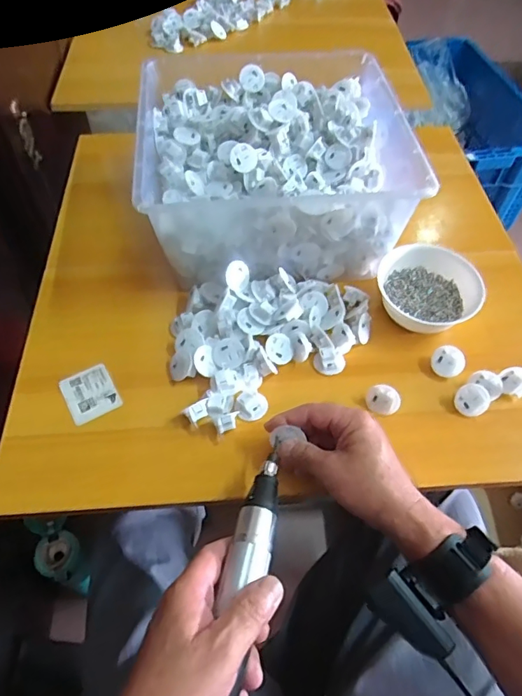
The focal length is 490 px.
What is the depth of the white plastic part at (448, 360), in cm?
52.9
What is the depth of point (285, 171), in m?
0.537
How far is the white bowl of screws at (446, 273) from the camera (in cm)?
55.7
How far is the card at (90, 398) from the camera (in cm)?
51.1
